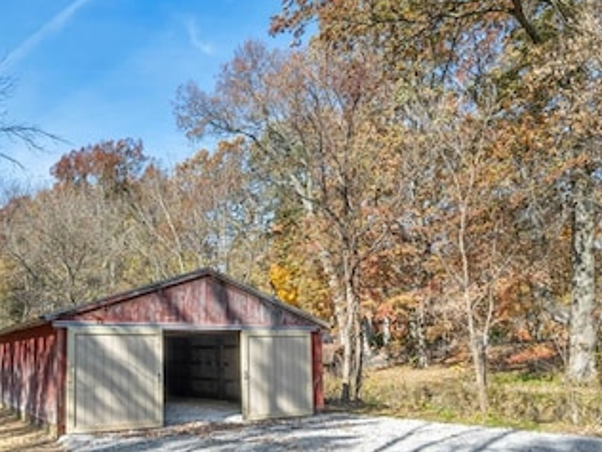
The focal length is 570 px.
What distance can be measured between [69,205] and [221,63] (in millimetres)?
10516

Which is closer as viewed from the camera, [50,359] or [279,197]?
[50,359]

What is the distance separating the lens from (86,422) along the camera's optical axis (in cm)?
947

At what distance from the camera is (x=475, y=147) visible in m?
15.6

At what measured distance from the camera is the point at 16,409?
12424 mm

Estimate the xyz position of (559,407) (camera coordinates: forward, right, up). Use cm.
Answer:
(1219, 494, -363)

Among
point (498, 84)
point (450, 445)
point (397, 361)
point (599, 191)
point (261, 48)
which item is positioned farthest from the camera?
point (397, 361)

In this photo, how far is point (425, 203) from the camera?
19.2 metres

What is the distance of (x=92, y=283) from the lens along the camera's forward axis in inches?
1057

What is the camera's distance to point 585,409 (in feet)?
38.8

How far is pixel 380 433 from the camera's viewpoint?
1008 centimetres

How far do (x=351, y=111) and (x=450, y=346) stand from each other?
1090 centimetres

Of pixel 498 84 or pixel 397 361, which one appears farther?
pixel 397 361

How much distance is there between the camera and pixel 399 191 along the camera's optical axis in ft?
61.0

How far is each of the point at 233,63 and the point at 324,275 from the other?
907cm

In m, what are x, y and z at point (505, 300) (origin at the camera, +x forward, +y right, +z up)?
(20.72, 6.59, -2.60)

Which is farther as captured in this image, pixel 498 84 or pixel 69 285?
pixel 69 285

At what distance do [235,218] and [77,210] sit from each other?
25.6 ft

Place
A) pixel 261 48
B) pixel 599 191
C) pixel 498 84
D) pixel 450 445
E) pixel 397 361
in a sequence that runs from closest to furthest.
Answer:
pixel 450 445, pixel 599 191, pixel 498 84, pixel 261 48, pixel 397 361

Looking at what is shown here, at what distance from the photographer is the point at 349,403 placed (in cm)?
1416

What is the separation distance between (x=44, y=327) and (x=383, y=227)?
1146 cm

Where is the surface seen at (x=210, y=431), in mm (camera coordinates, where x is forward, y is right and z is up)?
(10248, -1680, -3856)

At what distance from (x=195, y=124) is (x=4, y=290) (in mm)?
14906
